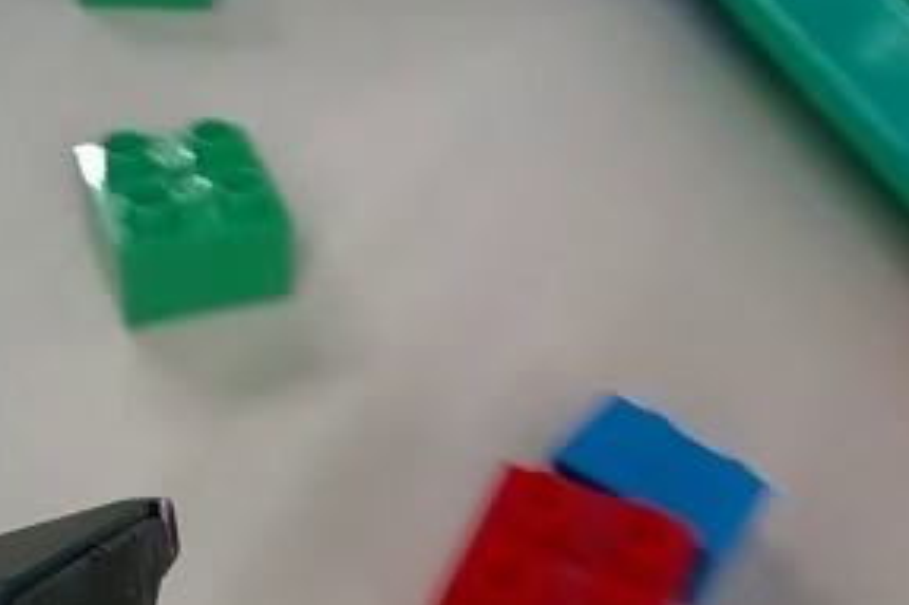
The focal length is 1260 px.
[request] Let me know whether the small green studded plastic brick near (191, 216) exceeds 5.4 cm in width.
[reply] no
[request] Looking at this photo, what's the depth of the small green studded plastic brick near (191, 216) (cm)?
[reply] The small green studded plastic brick near (191, 216) sits about 21.7 cm away.
